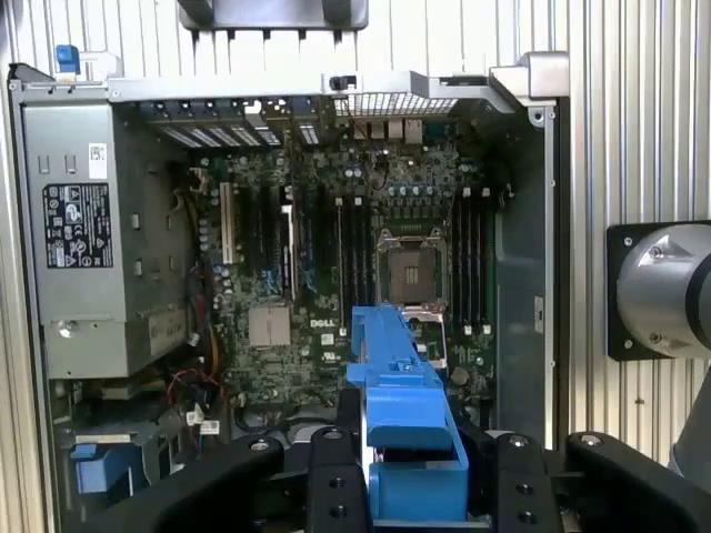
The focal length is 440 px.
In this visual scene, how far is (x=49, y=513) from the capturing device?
345mm

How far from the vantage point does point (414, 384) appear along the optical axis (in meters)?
0.129

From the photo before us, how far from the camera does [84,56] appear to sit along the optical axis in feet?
1.114

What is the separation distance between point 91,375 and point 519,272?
380 mm

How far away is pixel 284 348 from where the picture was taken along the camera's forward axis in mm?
495

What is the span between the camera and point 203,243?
0.479 meters

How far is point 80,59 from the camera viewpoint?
0.335 metres

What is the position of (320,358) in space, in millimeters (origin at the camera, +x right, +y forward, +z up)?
(-39, 496, -96)

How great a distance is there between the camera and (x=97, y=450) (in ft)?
1.173

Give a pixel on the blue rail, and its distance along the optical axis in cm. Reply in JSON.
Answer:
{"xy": [406, 432], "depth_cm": 10.9}

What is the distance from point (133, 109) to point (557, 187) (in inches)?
13.24

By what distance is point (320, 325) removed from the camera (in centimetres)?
49.3

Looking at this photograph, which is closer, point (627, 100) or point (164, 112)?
point (164, 112)

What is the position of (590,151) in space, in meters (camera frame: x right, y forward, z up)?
(0.271, 0.502, 0.139)

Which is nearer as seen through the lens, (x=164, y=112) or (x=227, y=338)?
(x=164, y=112)

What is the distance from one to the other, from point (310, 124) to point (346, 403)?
1.021ft

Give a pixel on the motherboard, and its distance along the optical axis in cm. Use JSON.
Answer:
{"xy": [333, 278], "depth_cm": 48.8}

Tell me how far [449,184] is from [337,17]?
219 mm
